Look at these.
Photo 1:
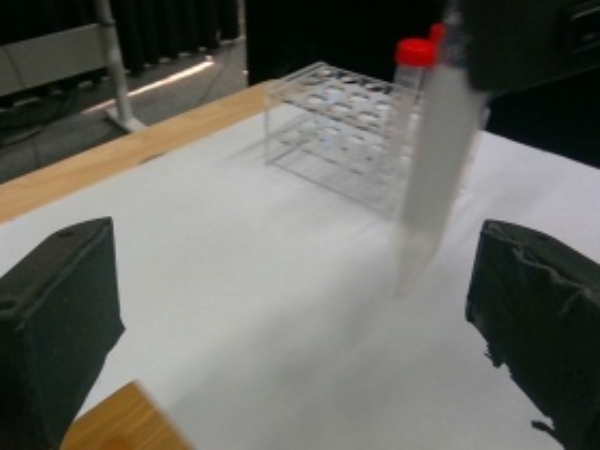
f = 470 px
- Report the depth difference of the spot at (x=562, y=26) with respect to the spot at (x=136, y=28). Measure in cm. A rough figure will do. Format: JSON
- {"answer_cm": -201}
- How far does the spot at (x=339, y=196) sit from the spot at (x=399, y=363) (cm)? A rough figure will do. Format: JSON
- {"answer_cm": 16}
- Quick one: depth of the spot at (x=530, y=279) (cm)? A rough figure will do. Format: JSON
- {"answer_cm": 8}
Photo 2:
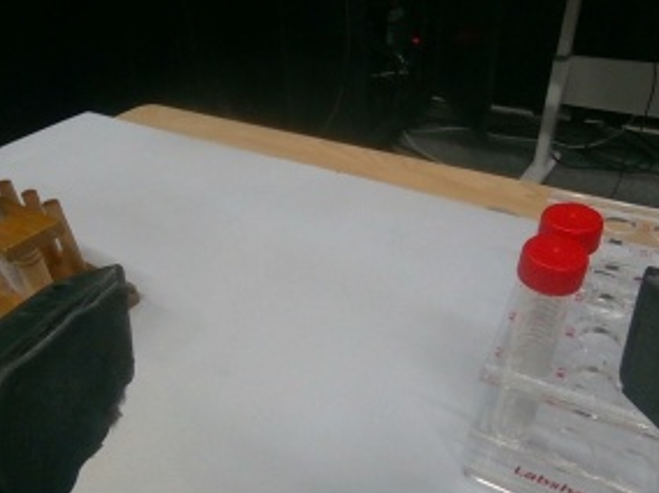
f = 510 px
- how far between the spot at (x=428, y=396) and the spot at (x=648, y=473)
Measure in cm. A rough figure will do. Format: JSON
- {"answer_cm": 10}
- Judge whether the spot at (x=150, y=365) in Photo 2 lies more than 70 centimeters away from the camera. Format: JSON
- {"answer": false}
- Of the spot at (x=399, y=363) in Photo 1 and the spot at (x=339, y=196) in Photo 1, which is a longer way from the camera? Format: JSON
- {"answer": "spot at (x=339, y=196) in Photo 1"}
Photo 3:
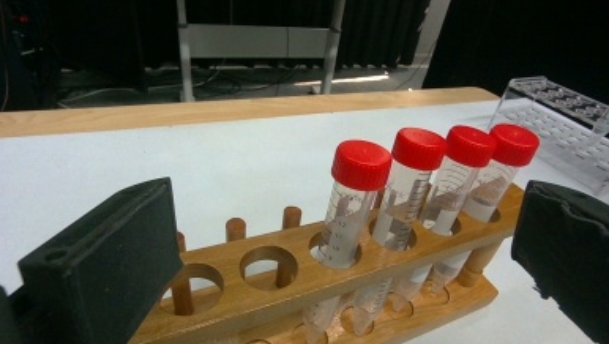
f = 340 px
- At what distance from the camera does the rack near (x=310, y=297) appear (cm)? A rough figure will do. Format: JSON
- {"answer_cm": 13}
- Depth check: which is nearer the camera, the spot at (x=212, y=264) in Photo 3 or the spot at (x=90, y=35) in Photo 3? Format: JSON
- {"answer": "spot at (x=212, y=264) in Photo 3"}
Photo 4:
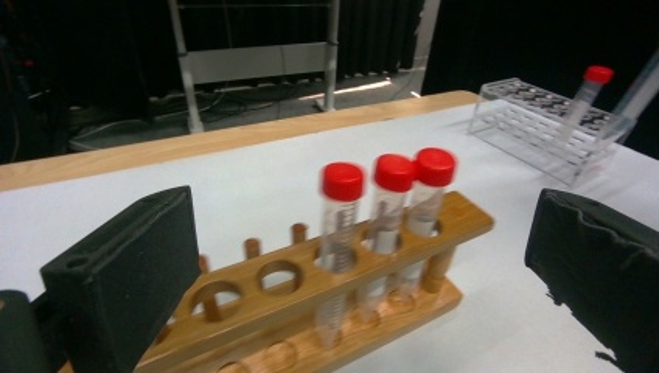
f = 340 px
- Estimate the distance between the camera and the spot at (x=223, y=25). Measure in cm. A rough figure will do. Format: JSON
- {"answer_cm": 179}
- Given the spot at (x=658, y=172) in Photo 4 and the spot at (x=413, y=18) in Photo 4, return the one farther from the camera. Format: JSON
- {"answer": "spot at (x=413, y=18) in Photo 4"}
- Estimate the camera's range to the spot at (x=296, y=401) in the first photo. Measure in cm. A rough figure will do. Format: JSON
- {"answer_cm": 24}
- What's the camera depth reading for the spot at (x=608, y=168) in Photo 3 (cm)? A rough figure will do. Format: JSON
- {"answer_cm": 36}
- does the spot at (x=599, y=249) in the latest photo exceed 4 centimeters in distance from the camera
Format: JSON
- {"answer": true}
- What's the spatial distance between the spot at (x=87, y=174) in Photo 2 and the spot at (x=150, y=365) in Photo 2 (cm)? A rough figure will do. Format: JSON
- {"answer_cm": 30}
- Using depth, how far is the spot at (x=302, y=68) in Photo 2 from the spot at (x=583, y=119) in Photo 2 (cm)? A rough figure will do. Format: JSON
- {"answer_cm": 118}
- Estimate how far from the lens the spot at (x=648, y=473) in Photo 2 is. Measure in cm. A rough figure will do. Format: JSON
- {"answer_cm": 20}
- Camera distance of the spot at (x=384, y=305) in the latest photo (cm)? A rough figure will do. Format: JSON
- {"answer_cm": 23}
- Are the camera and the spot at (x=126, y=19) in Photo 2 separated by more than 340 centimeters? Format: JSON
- {"answer": false}
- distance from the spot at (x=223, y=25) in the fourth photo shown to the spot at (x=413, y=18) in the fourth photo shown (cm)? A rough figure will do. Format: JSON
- {"answer_cm": 138}
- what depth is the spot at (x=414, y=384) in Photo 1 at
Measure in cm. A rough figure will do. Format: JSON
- {"answer_cm": 26}
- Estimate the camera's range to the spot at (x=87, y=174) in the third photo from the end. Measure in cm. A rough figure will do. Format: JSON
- {"answer_cm": 52}
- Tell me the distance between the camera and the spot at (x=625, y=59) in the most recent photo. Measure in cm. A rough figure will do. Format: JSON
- {"answer_cm": 87}
